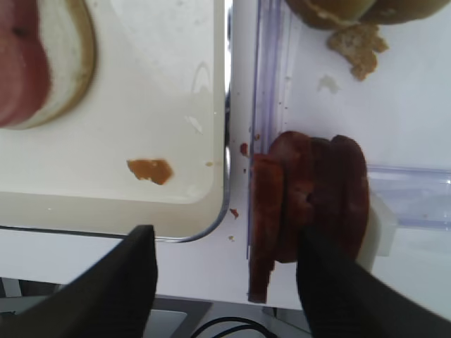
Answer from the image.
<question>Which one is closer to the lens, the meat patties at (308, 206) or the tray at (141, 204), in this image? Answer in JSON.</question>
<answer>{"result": "meat patties"}</answer>
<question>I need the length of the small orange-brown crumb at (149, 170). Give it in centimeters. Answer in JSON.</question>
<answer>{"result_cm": 2.4}</answer>
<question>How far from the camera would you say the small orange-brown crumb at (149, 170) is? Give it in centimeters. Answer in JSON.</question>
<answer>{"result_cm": 19.8}</answer>
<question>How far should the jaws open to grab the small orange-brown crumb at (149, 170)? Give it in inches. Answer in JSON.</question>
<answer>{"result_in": 0.5}</answer>
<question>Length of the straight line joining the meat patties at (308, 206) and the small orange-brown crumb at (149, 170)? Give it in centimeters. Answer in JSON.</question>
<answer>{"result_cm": 10.0}</answer>
